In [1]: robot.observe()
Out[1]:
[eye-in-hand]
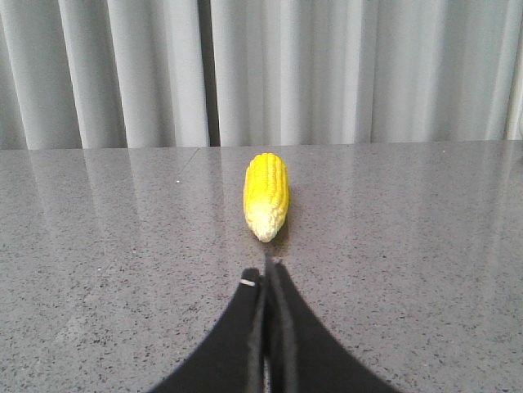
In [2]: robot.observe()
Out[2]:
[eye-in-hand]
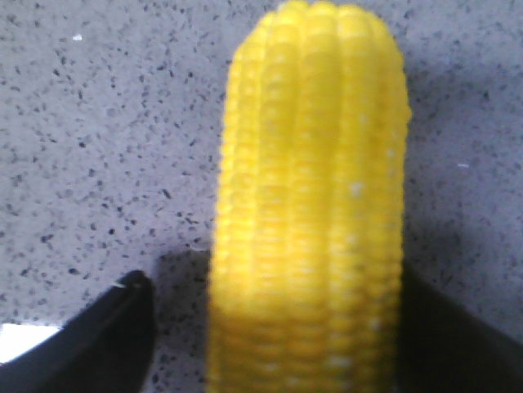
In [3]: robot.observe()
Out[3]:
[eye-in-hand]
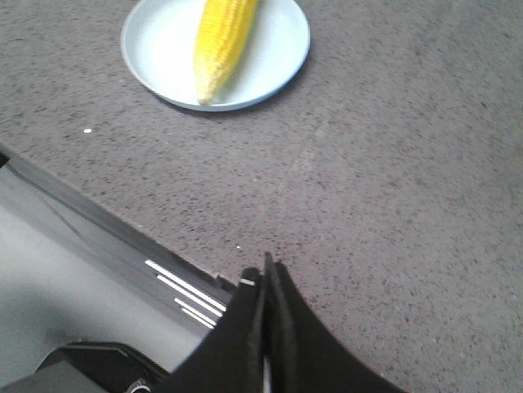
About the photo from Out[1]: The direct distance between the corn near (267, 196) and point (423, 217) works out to 17 cm.
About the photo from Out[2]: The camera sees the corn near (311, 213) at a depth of 9 cm.
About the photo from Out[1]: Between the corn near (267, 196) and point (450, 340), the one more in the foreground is point (450, 340).
